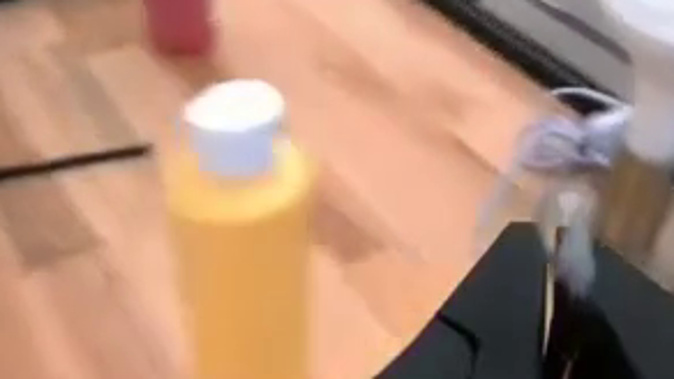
Query: From the camera's point of view, is the spot at x=522, y=322 or the spot at x=294, y=1 farther away?
Result: The spot at x=294, y=1.
Query: From the camera's point of view, is the spot at x=144, y=186 or the spot at x=33, y=333 farther away?
Result: The spot at x=144, y=186.
Query: From the camera's point of view, is the spot at x=151, y=276 or the spot at x=238, y=77 farther away?
Result: The spot at x=238, y=77.
